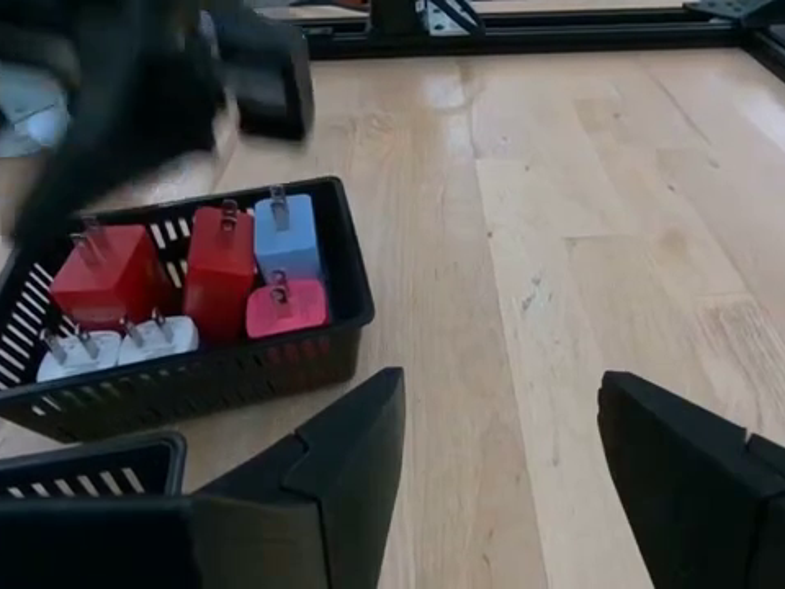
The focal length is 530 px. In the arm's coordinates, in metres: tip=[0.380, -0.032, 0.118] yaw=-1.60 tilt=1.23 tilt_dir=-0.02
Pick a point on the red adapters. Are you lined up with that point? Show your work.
Red adapters: at (110, 274)
Where the gripper would land, going straight down: below the picture
Error right in the picture ≈ -0.157 m
Error up in the picture ≈ 0.105 m
Picture right, in the arm's axes = (cos(yaw), sin(yaw)) = (cos(-1.60), sin(-1.60)) = (-0.029, -1.000)
Picture up, in the arm's axes = (-sin(yaw), cos(yaw)) = (1.000, -0.029)
Move = error right × picture right + error up × picture up = -0.157 × (-0.029, -1.000) + 0.105 × (1.000, -0.029) = (0.110, 0.154) m
Goal = tip + move = (0.380, -0.032) + (0.110, 0.154) = (0.490, 0.122) m
Distance to move = √(0.110² + 0.154²) = 0.189 m
Lined up (within 0.02 m)? 0.189 ≥ 0.02, so no
